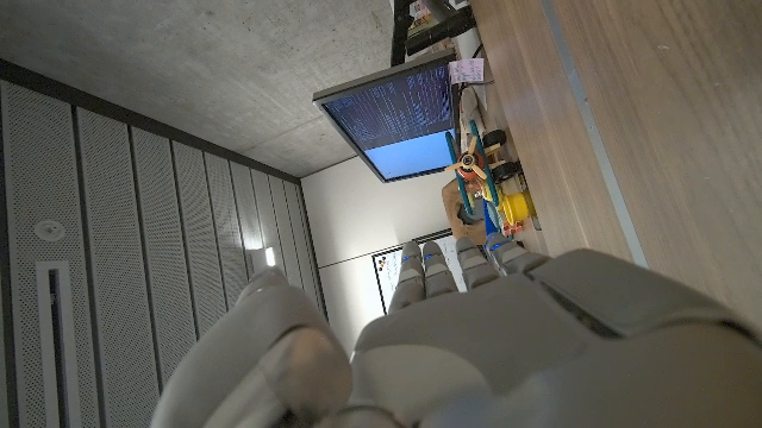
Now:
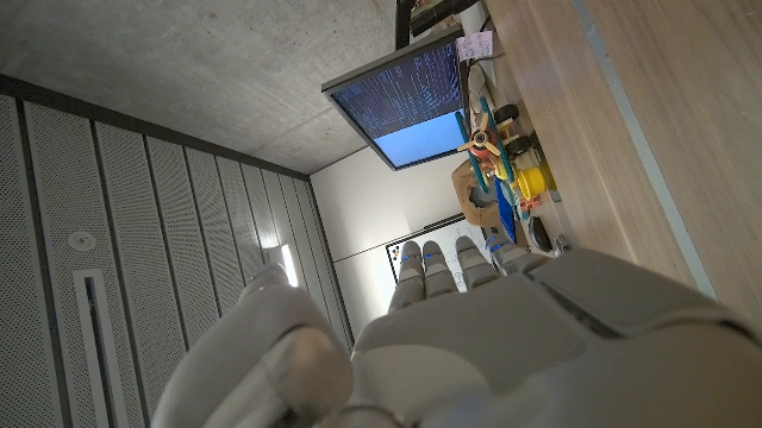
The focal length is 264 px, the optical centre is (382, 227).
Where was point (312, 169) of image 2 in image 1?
[303, 172]
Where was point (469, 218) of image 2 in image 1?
[457, 234]
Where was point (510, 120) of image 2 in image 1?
[497, 145]
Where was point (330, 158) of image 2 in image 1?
[322, 163]
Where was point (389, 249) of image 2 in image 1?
[376, 259]
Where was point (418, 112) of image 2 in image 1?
[409, 128]
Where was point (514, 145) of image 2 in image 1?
[501, 170]
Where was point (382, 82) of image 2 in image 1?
[374, 97]
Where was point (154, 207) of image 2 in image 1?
[133, 200]
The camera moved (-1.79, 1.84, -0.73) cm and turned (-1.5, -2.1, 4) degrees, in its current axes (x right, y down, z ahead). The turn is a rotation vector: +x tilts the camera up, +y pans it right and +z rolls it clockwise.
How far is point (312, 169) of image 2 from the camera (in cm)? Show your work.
Match in image 1: (303, 172)
Lens distortion: small
Corrected for the turn = (303, 172) rotated by (1.5, 2.1, -4) degrees = (309, 171)
Parallax in x = 309 - 312 = -3 px, too small to triangulate
Depth ≈ 265.2 cm
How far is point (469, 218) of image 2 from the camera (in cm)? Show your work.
Match in image 1: (457, 234)
Lens distortion: small
Corrected for the turn = (457, 234) rotated by (1.5, 2.1, -4) degrees = (468, 221)
Parallax in y = 221 - 218 = 3 px, too small to triangulate
Depth ≈ 192.4 cm
